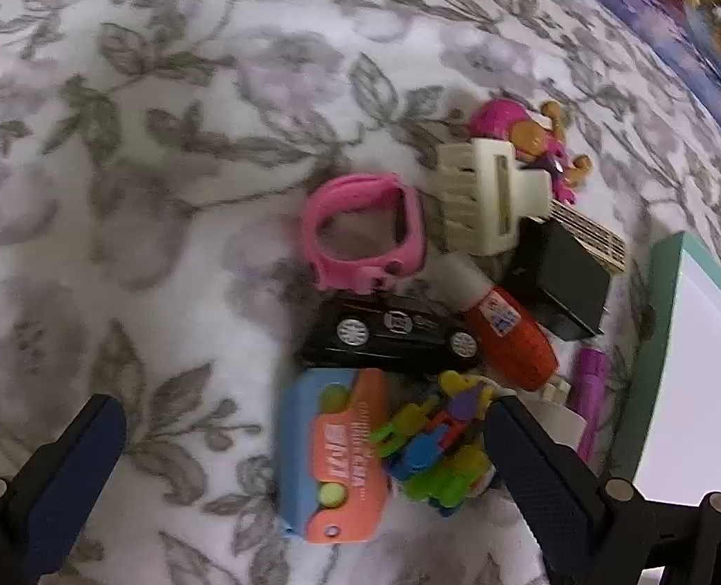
(1) What's the camera's distance to the tray @ 659,347?
Options: 8.0 inches | 15.4 inches | 29.5 inches
Solution: 8.0 inches
(2) From this vantage point, how far off is pixel 496,521?
Options: 13.3 inches | 7.1 inches | 3.8 inches
Solution: 7.1 inches
(3) Is the camera more than 14 inches away from pixel 114,80?
Options: Yes | No
Solution: No
